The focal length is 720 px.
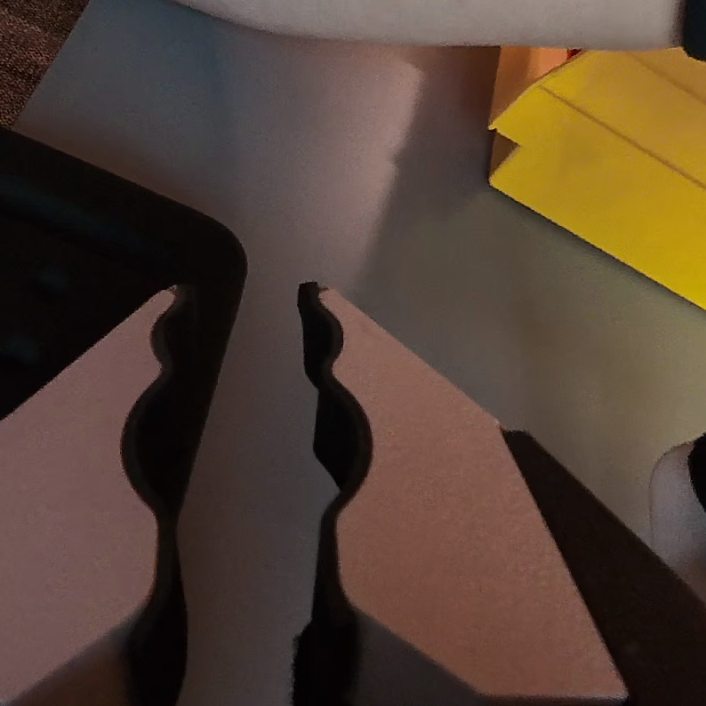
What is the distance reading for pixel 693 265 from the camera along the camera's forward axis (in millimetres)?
324

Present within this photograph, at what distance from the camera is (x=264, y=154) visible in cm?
25.7

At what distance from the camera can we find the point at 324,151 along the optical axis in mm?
274

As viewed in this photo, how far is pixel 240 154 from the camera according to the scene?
251 millimetres

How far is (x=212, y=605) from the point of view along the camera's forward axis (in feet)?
0.57

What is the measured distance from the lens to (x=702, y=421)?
309 mm
